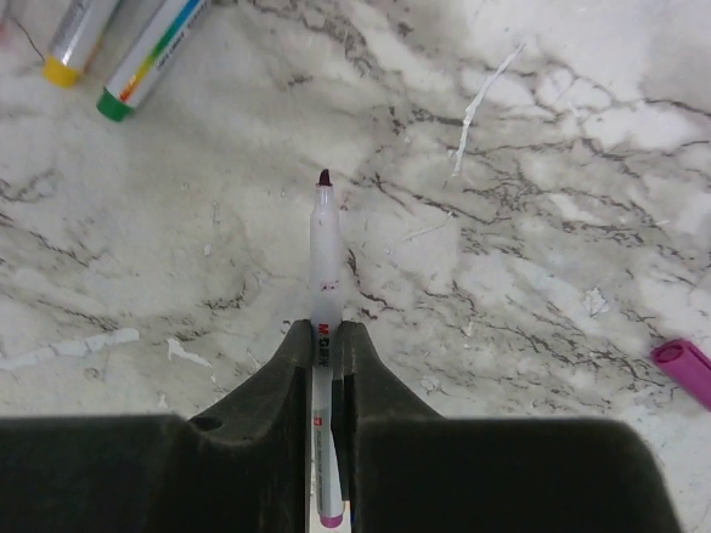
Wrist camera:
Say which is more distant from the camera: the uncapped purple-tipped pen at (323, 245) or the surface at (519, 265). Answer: It's the surface at (519, 265).
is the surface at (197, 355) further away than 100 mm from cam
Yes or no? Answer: yes
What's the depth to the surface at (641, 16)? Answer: 145 mm or so.
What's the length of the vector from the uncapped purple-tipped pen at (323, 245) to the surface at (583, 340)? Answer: ~112 mm
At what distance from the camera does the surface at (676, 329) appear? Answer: I'd say 178 mm.
